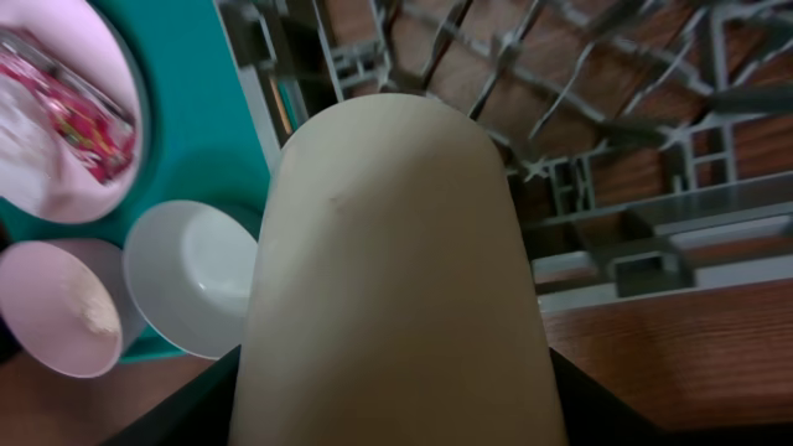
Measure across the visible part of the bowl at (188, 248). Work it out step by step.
Physical size ≈ 10.6 cm
Edge pixels: (174, 343), (199, 203)
Apparent size = √((199 − 174)² + (343 − 203)²) = 142 px
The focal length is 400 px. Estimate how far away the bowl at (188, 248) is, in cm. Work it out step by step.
Distance = focal length × physical size ÷ apparent size = 400 × 10.6 ÷ 142 = 29.9 cm
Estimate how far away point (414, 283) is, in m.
0.068
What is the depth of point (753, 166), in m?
0.218
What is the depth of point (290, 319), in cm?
7.0
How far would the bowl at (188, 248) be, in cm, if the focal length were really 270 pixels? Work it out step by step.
Distance = focal length × physical size ÷ apparent size = 270 × 10.6 ÷ 142 = 20.2 cm
